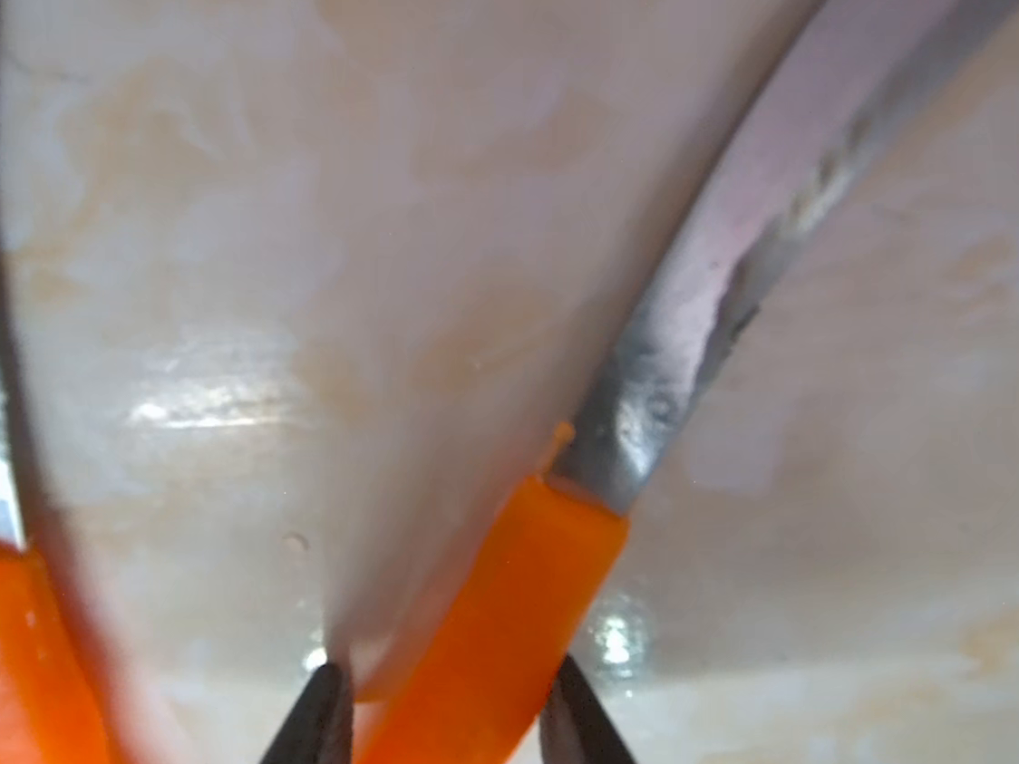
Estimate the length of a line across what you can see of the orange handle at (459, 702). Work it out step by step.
Physical size ~ 1.7 cm
Edge pixels: (411, 678), (523, 735)
Size in the image = sqrt((523 - 411)**2 + (735 - 678)**2) = 126 px
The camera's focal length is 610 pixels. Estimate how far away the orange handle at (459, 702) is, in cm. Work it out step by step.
Distance = focal length * physical size / size in the image = 610 * 1.7 / 126 = 8.2 cm
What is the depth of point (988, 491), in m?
0.078
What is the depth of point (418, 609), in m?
0.089
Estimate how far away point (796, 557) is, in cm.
8.3
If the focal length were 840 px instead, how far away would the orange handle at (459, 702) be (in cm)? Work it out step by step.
Distance = focal length * physical size / size in the image = 840 * 1.7 / 126 = 11.3 cm
